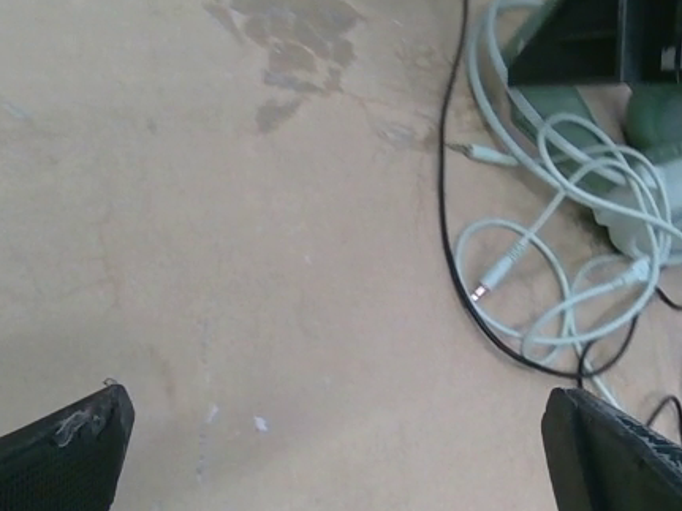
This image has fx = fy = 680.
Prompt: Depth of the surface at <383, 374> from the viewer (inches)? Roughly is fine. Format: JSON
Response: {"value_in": 13}

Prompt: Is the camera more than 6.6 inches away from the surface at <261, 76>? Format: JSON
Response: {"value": true}

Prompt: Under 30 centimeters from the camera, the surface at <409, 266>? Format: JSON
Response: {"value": false}

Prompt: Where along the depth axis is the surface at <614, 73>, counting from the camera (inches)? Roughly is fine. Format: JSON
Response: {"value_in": 13}

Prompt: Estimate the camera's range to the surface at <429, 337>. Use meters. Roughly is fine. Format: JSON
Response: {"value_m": 0.35}

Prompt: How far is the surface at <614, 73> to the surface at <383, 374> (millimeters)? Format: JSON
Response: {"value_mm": 180}

